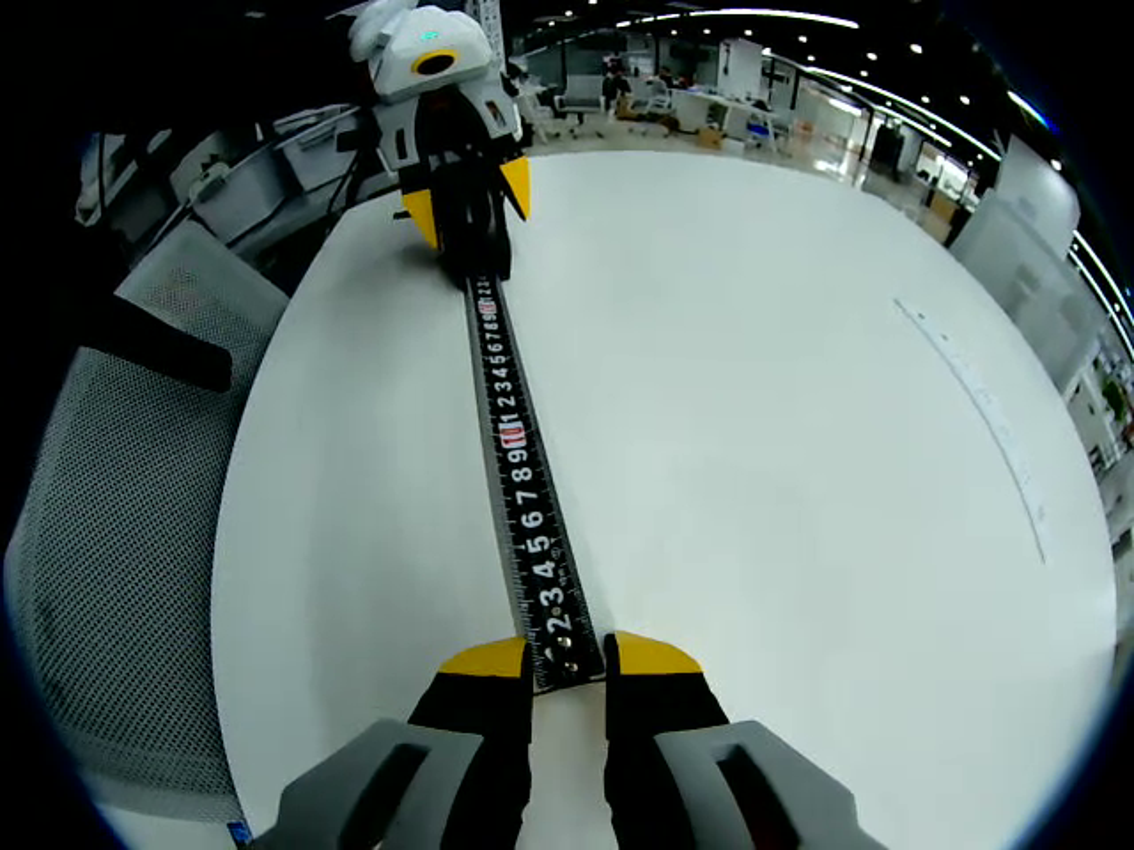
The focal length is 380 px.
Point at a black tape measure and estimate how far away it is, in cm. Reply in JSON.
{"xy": [544, 588], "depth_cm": 12.7}
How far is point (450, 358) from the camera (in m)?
0.20
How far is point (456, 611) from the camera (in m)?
0.13
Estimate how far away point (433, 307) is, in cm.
22.9
